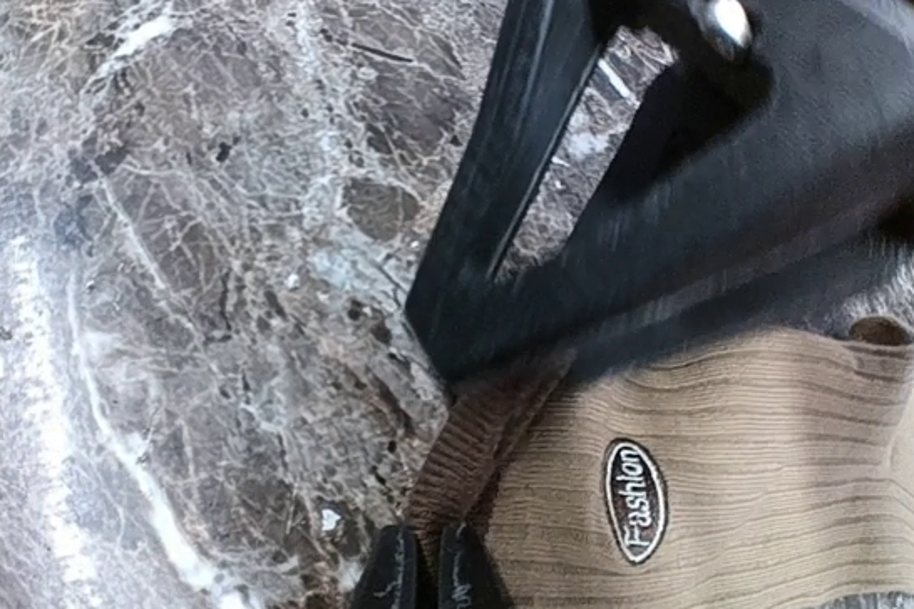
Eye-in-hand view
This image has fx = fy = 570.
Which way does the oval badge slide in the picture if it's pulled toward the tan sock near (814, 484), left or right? right
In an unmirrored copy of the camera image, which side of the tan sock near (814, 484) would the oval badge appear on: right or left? left
